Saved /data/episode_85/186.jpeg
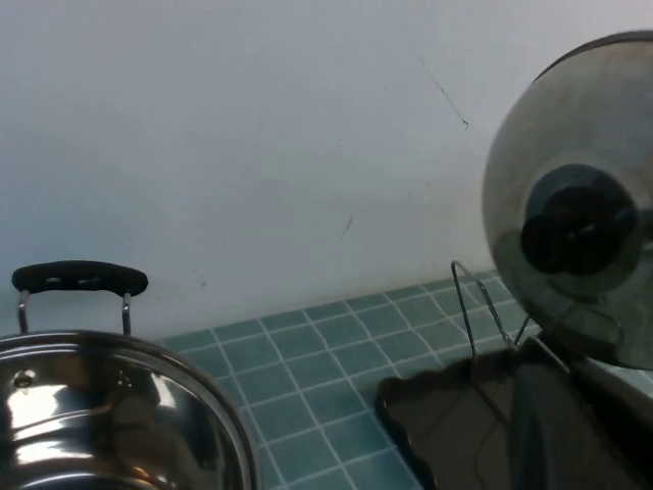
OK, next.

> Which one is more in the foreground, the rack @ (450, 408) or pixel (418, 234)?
the rack @ (450, 408)
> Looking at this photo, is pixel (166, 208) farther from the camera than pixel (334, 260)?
no
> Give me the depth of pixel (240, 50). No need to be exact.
roughly 46 cm
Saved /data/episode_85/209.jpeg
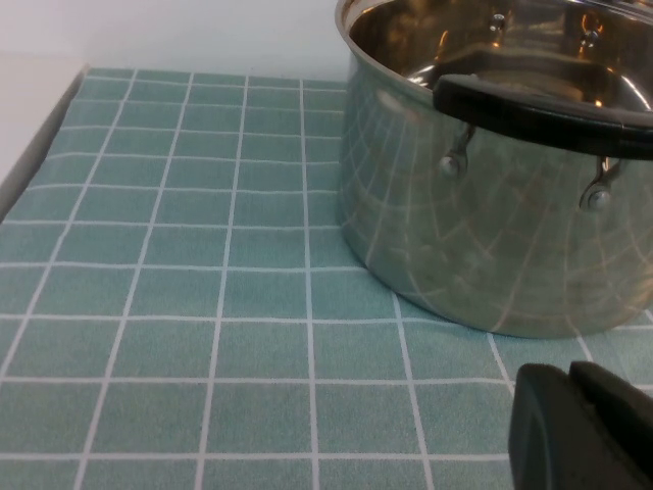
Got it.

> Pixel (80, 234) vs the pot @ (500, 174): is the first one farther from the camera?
yes
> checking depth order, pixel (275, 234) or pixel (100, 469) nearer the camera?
pixel (100, 469)
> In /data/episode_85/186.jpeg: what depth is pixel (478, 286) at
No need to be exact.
roughly 75 cm
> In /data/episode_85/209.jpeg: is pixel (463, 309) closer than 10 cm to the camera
no
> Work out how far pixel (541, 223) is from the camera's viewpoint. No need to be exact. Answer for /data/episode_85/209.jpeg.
roughly 28 cm
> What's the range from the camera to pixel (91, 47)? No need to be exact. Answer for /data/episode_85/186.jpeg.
roughly 42 cm
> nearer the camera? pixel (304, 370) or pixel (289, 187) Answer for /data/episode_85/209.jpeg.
pixel (304, 370)
